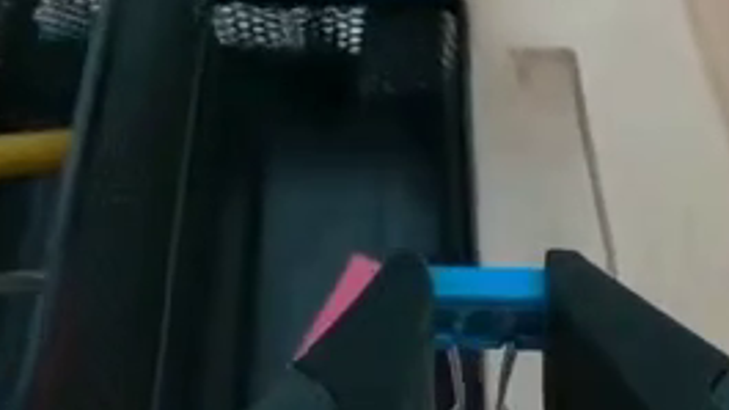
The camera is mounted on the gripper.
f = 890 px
> Range to the surface at x=257, y=257?
18.7 cm.
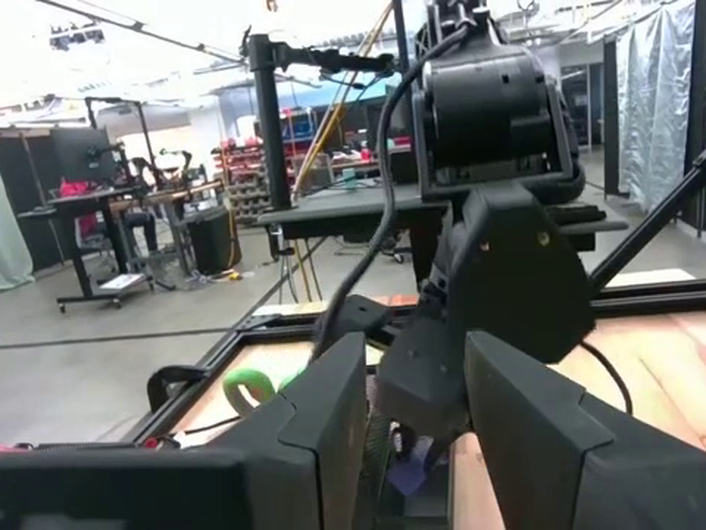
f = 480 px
> Range to the surface at x=611, y=93?
441.1 cm.
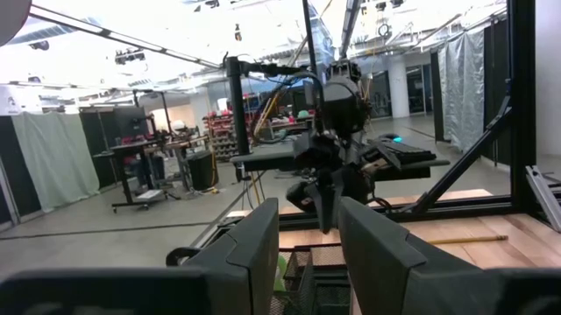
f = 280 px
> Range to the surface at x=414, y=201?
76.3 cm.
